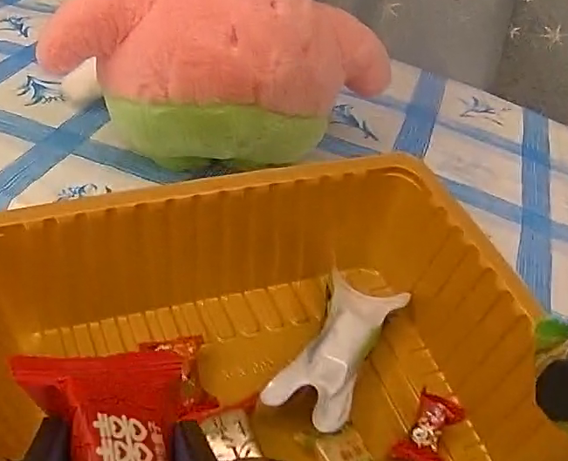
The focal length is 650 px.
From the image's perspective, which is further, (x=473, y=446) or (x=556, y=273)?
(x=556, y=273)

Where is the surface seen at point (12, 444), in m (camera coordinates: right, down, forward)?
(-0.106, 0.086, 0.234)

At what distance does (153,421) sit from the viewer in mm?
139

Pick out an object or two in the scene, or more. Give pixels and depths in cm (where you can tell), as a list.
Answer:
- golden plastic tray [53, 247]: 31.0 cm
- pink Patrick plush [229, 18]: 38.0 cm
- red snack packet [119, 448]

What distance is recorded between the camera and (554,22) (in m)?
0.682

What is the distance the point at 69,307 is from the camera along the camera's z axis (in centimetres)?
32.9

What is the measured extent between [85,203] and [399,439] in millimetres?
199

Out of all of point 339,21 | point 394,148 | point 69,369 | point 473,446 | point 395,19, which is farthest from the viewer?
point 395,19

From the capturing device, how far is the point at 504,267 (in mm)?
333

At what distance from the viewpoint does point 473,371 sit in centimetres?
33.8

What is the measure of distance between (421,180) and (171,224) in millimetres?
149

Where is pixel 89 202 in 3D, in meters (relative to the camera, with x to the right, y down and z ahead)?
(-0.097, -0.015, 0.316)

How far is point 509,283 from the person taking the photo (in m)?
0.325

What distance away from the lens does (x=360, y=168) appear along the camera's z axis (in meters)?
0.375

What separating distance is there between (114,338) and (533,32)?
0.604 meters

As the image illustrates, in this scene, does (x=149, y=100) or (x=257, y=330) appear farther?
(x=149, y=100)

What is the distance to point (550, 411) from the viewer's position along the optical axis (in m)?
0.189
